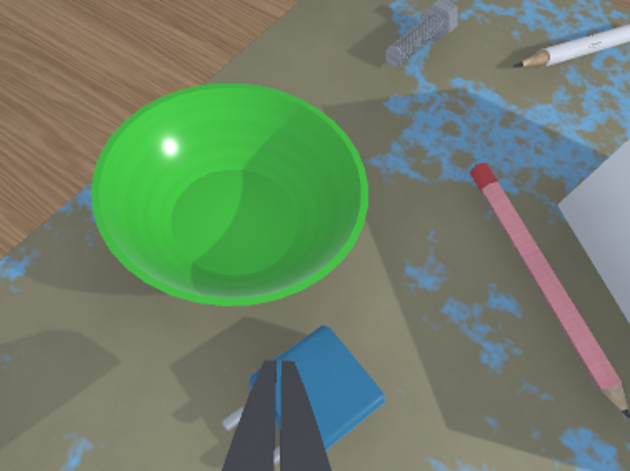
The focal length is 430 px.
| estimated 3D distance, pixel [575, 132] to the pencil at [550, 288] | 113 millimeters |
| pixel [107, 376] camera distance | 158 millimeters |
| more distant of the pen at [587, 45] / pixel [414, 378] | the pen at [587, 45] |
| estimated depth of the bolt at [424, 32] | 275 millimeters |
